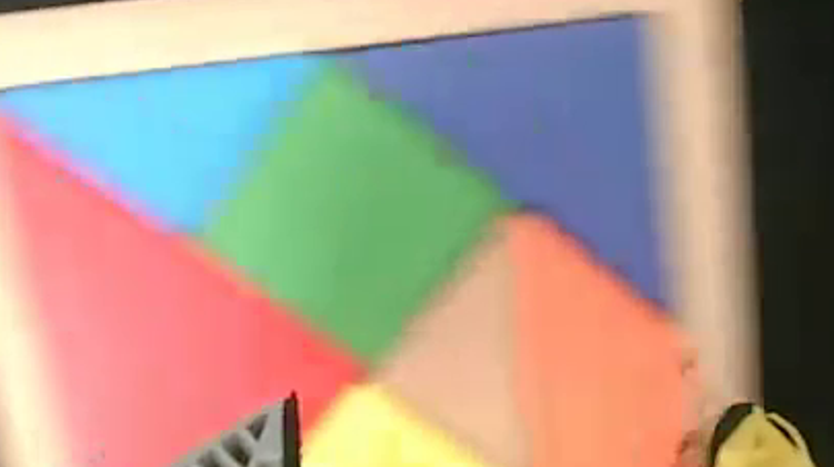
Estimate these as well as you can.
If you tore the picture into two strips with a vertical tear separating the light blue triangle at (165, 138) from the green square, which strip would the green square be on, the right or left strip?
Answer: right
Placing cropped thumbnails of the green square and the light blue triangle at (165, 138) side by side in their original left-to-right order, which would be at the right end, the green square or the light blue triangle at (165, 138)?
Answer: the green square
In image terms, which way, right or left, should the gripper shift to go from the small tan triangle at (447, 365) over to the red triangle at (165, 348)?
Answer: left
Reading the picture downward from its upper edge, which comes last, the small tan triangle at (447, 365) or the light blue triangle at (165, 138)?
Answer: the small tan triangle
